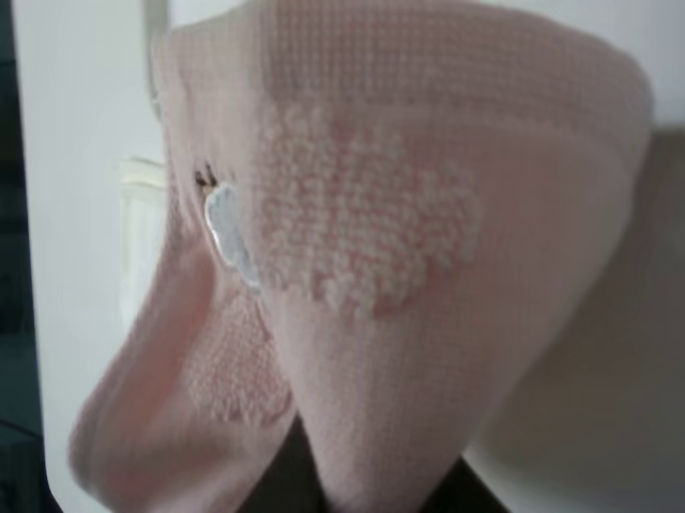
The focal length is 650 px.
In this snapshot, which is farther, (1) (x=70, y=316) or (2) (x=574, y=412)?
(1) (x=70, y=316)

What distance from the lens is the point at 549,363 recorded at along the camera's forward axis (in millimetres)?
199

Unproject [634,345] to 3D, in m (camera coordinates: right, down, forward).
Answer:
(0.078, 0.023, 0.177)

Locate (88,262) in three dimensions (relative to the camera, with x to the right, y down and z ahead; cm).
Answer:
(-21.4, 0.3, 54.8)

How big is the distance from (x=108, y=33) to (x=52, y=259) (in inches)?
10.59

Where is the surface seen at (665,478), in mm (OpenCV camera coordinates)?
(84, 58, 174)

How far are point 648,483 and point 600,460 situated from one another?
0.014 m

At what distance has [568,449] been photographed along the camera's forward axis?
197 mm

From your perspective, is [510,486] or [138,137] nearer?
[510,486]

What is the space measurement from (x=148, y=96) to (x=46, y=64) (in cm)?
22.9

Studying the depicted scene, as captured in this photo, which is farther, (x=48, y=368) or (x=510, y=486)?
(x=48, y=368)

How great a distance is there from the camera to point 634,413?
0.588 feet

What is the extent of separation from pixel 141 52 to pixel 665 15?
0.329m

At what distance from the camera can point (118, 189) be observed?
18.65 inches

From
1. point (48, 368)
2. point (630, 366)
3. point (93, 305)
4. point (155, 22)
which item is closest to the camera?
point (630, 366)

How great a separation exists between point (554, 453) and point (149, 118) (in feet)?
1.052

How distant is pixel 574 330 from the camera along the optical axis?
7.54 inches

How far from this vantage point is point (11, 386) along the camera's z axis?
1922mm

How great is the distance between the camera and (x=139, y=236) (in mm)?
443

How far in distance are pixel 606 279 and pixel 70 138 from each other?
48.9cm

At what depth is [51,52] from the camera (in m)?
0.564

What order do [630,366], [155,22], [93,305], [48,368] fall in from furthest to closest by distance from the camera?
[48,368], [93,305], [155,22], [630,366]

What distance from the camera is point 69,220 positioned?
1.901 feet
